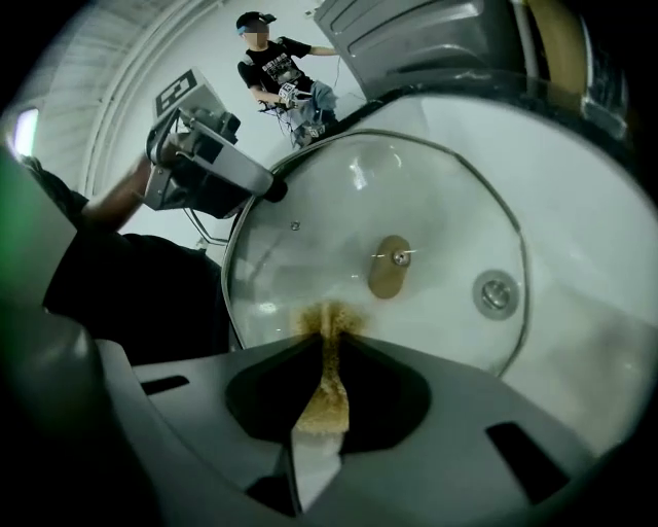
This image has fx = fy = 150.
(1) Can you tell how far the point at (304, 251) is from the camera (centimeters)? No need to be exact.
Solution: 20
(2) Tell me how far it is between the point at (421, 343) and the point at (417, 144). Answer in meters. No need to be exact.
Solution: 0.26
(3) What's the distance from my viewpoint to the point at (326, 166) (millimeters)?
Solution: 190
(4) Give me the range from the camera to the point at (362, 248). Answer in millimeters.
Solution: 188
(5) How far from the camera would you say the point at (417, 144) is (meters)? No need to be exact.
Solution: 0.17
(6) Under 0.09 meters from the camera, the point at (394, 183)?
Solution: no
